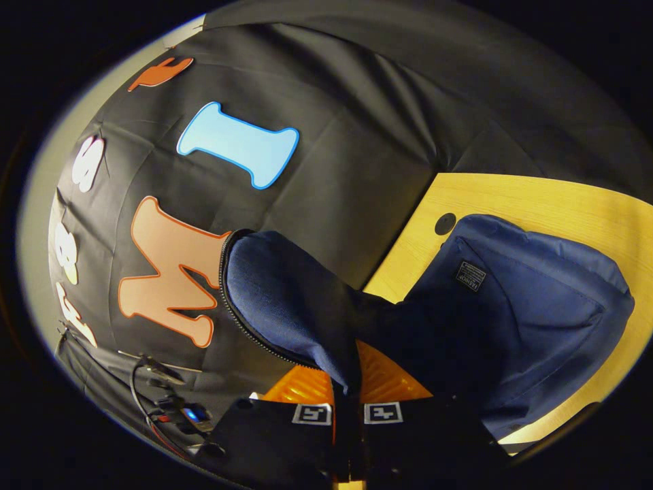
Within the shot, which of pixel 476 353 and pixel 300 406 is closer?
pixel 300 406

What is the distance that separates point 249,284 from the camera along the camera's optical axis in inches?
3.98

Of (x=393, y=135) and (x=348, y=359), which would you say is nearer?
(x=348, y=359)

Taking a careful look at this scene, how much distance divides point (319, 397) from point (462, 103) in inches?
34.28

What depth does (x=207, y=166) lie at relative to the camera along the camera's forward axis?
455 millimetres

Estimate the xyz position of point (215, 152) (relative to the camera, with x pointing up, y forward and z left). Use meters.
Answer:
(0.262, 0.451, 0.286)

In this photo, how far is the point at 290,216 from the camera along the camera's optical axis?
52.5 centimetres

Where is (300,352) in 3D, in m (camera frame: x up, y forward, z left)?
(-0.061, 0.096, 0.014)

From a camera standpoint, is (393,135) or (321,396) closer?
(321,396)

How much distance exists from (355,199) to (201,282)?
47.0 cm

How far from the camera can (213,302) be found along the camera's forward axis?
498 mm

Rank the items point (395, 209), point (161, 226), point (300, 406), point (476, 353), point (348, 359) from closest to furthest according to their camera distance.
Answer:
point (300, 406)
point (348, 359)
point (476, 353)
point (161, 226)
point (395, 209)

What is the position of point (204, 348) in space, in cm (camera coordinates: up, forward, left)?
(-35.1, 52.2, 38.6)

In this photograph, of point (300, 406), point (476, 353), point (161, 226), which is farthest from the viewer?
point (161, 226)

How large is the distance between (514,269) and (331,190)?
453 millimetres

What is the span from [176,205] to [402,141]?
25.79 inches

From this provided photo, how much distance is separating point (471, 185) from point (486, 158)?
261mm

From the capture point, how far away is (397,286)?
1.652ft

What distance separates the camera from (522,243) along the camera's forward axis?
0.17 m

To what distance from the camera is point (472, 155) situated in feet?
1.87

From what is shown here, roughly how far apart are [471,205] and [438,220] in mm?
106

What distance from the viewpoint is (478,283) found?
20.2 cm

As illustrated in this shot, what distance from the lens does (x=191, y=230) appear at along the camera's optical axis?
46.1 cm
